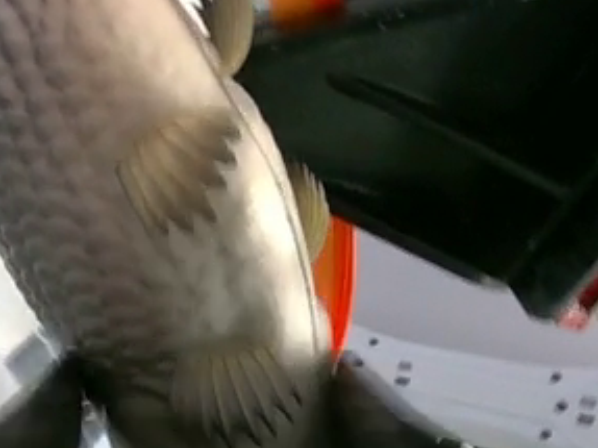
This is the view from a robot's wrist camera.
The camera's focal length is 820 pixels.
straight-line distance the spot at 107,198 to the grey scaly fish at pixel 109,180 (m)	0.003
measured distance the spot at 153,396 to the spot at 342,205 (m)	0.050
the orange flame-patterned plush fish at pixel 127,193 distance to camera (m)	no orange flame-patterned plush fish in this image
